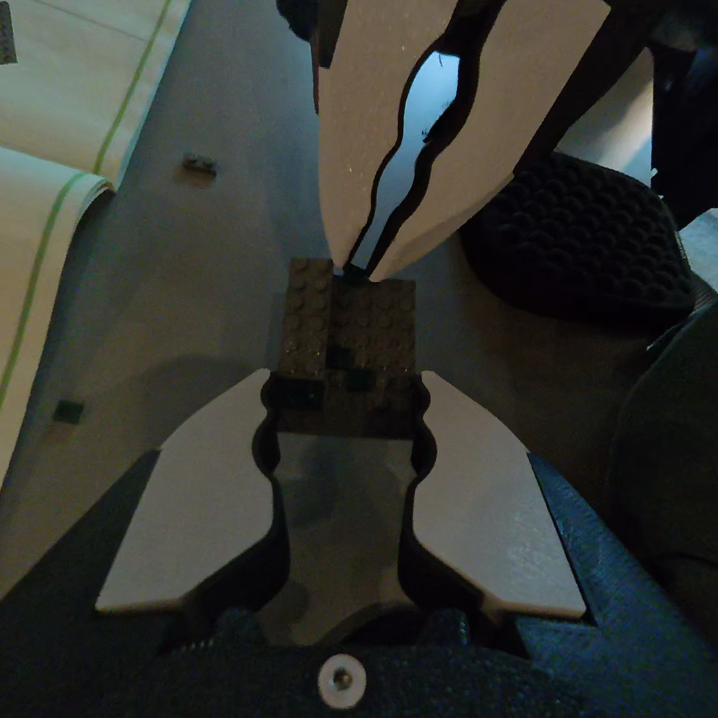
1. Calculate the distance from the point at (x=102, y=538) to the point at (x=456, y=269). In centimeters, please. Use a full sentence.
The vector from the point at (x=102, y=538) to the point at (x=456, y=269) has a length of 22.8 cm.
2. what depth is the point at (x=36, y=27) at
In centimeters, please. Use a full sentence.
Measured from the camera, the point at (x=36, y=27) is 21.5 cm away.
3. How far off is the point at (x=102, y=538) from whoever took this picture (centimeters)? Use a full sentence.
Along the camera's viewing axis, the point at (x=102, y=538) is 6.6 cm out.
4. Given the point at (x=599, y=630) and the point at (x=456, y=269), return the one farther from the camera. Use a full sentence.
Between the point at (x=599, y=630) and the point at (x=456, y=269), the more distant from the lens is the point at (x=456, y=269).
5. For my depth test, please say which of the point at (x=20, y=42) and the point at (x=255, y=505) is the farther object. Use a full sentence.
When the point at (x=20, y=42) and the point at (x=255, y=505) are compared by camera distance, the farther is the point at (x=20, y=42).
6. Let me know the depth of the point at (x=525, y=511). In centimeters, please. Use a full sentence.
The estimated depth of the point at (x=525, y=511) from the camera is 7.6 cm.
